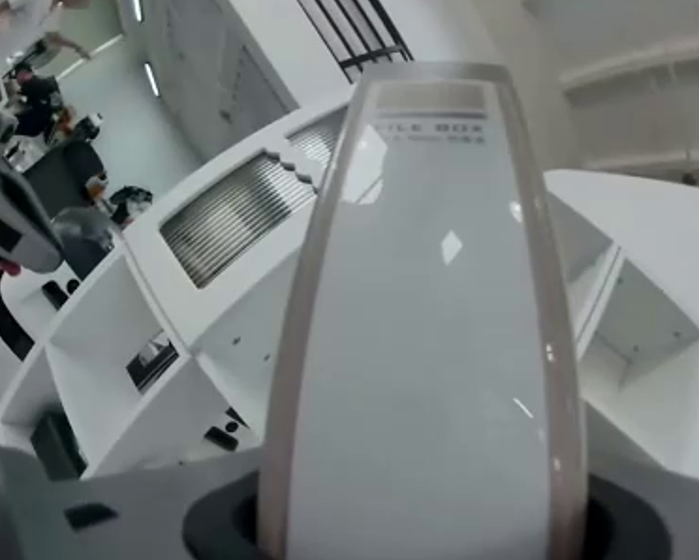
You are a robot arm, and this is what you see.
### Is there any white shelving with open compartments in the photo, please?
Yes, there is white shelving with open compartments in view.

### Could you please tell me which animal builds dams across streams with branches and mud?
The beaver.

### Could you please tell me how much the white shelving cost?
I'm sorry, but I can't tell the price of the shelving from the photo.

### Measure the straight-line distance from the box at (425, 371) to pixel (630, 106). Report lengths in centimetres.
roughly 530.4cm

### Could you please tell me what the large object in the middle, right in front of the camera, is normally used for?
It is normally used for storing and organizing papers and documents.

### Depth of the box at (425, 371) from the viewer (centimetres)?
roughly 6.5cm

